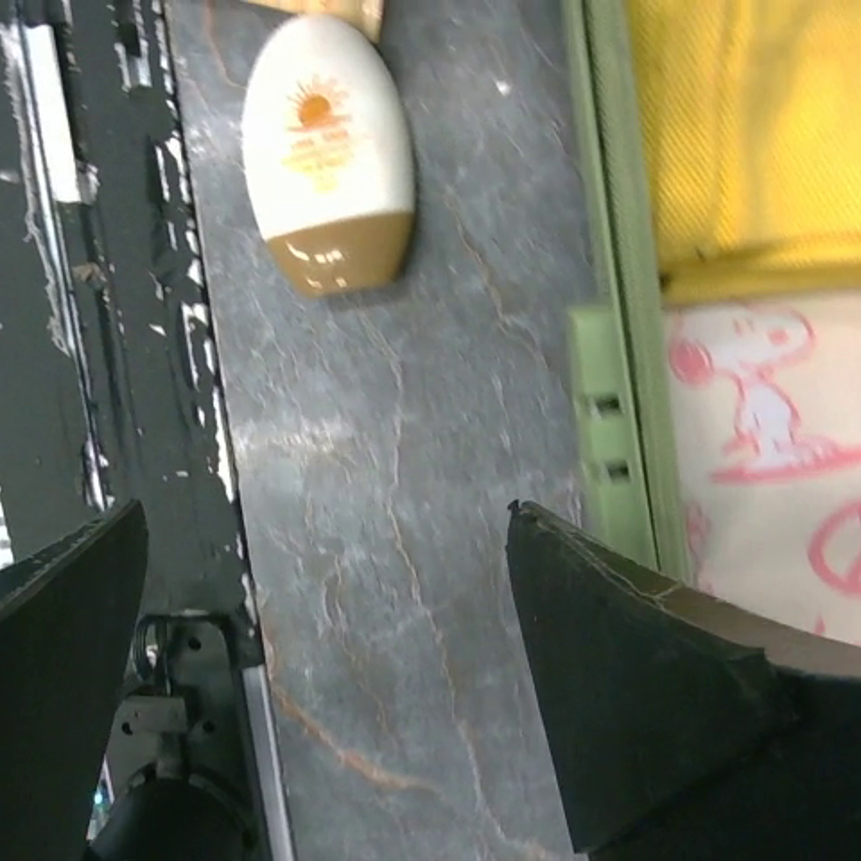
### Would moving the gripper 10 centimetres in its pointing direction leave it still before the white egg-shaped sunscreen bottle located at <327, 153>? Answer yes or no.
Yes

